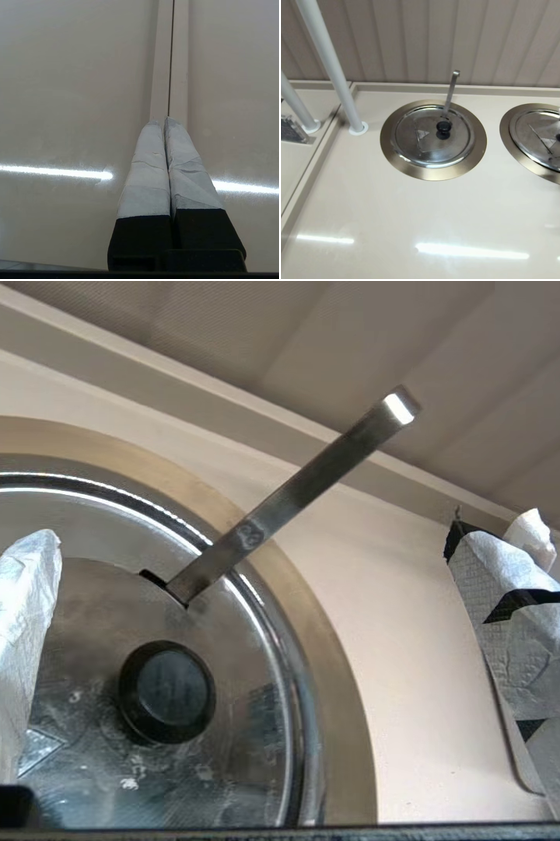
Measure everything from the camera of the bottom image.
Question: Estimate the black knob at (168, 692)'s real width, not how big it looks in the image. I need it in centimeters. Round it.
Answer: The black knob at (168, 692): about 4 centimeters.

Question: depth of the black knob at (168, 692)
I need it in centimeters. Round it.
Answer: 21 centimeters.

